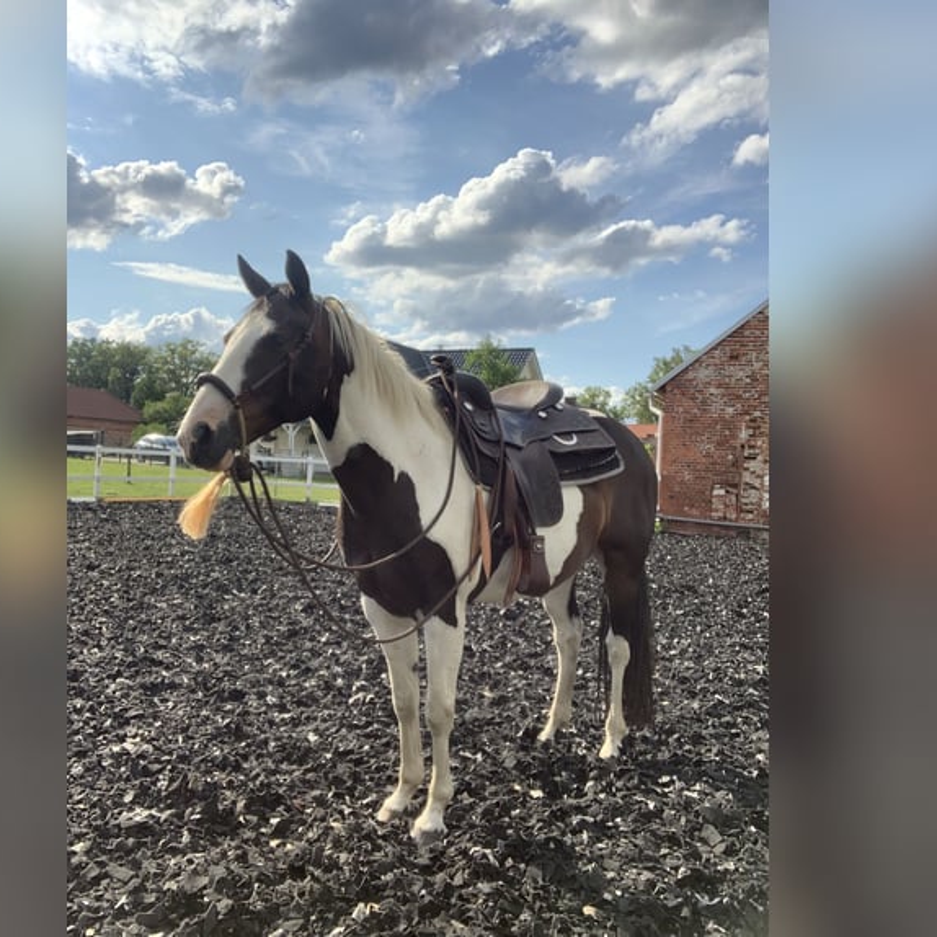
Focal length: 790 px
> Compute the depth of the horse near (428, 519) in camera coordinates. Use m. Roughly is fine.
The camera is separated from the horse near (428, 519) by 2.3m.
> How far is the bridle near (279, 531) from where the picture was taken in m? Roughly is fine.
The bridle near (279, 531) has a depth from the camera of 2.2m.
